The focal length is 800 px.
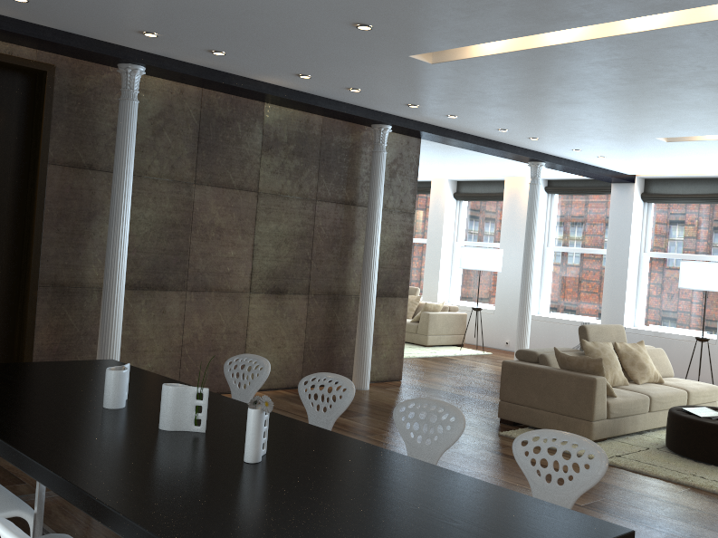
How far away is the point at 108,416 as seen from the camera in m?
3.35

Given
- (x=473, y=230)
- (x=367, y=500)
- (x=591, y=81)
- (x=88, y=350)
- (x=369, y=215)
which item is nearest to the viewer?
(x=367, y=500)

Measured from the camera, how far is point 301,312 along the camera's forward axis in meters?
8.51

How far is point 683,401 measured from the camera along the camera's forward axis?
792 cm

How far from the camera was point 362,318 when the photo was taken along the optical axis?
8.76 m

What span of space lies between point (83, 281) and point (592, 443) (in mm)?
5001

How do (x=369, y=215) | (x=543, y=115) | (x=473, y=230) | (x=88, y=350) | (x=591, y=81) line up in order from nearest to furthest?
(x=591, y=81), (x=88, y=350), (x=543, y=115), (x=369, y=215), (x=473, y=230)

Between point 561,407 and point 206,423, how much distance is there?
4.42 metres

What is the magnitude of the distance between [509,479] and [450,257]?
984cm

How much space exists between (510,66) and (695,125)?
2.74 meters

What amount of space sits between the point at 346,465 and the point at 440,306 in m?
10.8

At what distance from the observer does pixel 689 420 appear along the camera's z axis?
21.4 feet

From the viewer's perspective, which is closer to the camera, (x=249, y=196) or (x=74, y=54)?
(x=74, y=54)

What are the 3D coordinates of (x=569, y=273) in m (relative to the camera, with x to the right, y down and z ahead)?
(3.53, 0.08, 13.40)

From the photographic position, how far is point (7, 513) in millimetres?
2952

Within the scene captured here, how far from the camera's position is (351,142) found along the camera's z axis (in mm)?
8813

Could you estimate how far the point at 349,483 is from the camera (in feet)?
8.67

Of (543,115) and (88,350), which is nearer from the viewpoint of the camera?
(88,350)

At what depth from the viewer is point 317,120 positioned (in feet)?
27.8

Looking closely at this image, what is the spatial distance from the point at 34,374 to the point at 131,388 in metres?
0.57

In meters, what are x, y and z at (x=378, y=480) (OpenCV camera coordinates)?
(0.07, 0.71, 2.70)

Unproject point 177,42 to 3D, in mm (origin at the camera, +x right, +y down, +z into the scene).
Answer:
(-1399, -1755, 6216)

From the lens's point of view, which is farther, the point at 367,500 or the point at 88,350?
the point at 88,350
